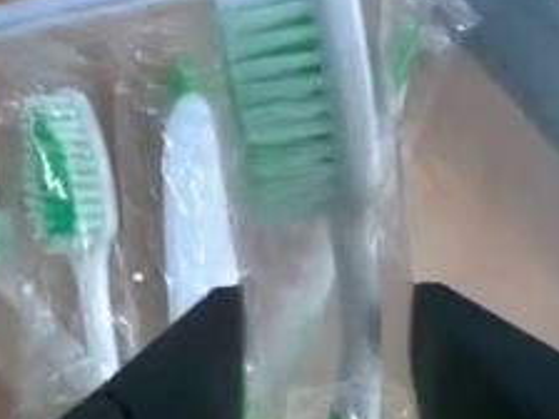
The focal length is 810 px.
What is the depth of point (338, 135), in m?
0.092
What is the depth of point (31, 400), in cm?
16.5
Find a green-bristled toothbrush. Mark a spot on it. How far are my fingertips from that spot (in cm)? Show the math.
Where the fingertips would meet: at (340, 311), depth ≈ 10.9 cm
Green-bristled toothbrush: at (73, 198), depth ≈ 13.8 cm
Ahead = object depth - fingertip depth = 13.8 - 10.9 = 2.9 cm
Right of the fingertips ≈ -4.3 cm
Down from the fingertips ≈ -1.4 cm
Total distance = sqrt(ahead^2 + right^2 + down^2) = sqrt(2.9^2 + (-4.3)^2 + (-1.4)^2) = 5.4 cm
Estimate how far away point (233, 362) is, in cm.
8.5
